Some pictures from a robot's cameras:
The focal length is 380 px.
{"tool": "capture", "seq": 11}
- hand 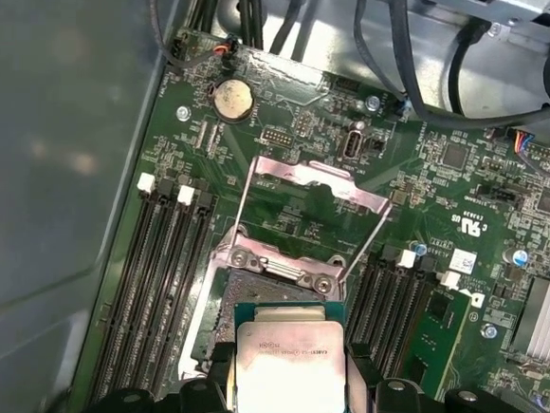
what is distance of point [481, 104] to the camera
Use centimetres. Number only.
21.6

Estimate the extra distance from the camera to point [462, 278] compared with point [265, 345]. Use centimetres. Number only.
5.7

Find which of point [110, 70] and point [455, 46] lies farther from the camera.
point [455, 46]

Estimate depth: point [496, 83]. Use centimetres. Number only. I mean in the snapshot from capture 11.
21.6

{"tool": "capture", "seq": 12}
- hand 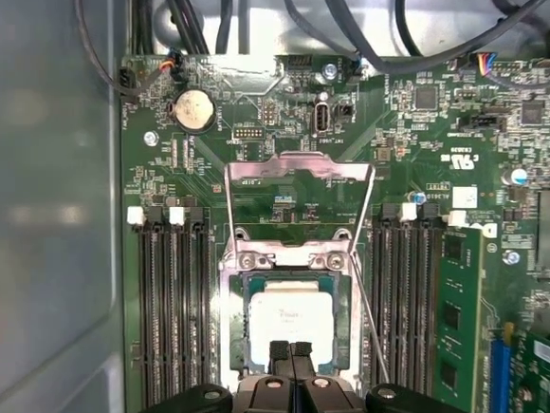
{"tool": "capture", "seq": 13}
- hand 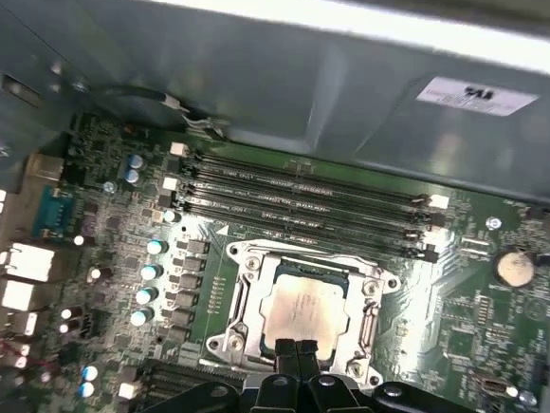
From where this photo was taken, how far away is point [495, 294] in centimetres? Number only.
21.8

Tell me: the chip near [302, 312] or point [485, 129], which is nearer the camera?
point [485, 129]

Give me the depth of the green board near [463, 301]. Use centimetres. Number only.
21.8

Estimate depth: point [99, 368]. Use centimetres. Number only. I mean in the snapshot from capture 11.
20.2

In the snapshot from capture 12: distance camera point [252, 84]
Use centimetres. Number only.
20.0

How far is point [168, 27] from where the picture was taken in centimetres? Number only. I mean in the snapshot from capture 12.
21.2

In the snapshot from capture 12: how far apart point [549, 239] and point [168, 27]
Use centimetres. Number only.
23.7

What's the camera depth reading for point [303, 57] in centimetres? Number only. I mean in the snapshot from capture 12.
19.8

